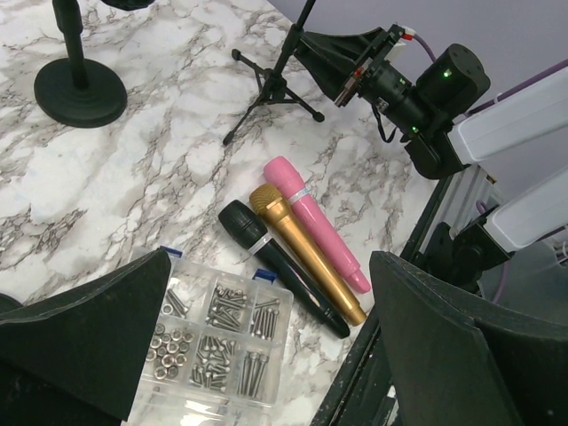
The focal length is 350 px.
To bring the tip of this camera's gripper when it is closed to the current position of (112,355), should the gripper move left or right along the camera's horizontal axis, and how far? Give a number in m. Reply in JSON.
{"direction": "left", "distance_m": 0.045}

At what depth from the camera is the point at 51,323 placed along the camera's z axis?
0.076 metres

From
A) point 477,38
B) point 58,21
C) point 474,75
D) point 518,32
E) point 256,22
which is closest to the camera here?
point 58,21

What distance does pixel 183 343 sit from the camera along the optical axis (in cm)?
39.5

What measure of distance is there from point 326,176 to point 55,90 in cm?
40.3

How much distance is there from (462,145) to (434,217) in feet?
0.756

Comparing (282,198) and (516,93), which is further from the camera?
(282,198)

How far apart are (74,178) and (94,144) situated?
0.057 meters

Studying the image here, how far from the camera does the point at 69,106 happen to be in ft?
1.462

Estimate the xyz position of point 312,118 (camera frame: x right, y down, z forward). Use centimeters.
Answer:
(4.8, -17.8, 62.5)

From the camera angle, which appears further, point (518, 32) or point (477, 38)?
point (477, 38)

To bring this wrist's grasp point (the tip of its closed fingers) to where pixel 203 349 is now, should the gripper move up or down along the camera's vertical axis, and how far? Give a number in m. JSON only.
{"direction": "down", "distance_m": 0.134}

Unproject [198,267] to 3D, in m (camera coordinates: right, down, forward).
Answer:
(-0.112, 0.064, 0.441)

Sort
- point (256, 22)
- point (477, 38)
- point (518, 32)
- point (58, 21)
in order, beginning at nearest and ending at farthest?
point (58, 21) < point (518, 32) < point (477, 38) < point (256, 22)

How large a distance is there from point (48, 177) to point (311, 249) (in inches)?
13.43

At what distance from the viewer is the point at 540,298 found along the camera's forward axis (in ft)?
2.160

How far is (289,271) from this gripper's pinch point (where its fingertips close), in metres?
0.310

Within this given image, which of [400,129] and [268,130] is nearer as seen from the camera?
[400,129]

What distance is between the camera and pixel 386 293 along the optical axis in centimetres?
12.6

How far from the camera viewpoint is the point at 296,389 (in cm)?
42.9

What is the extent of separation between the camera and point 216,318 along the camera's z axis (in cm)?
41.8

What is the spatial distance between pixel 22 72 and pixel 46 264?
270 millimetres

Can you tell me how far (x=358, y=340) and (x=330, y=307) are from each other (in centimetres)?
7.4

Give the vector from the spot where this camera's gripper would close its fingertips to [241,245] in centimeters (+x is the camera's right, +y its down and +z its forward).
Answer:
(-5.2, 1.8, 30.6)

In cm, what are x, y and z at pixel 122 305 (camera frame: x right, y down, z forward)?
(-5.1, 2.7, 10.7)

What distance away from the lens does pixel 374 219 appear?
58.6 cm

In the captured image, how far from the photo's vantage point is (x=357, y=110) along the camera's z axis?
68.1cm
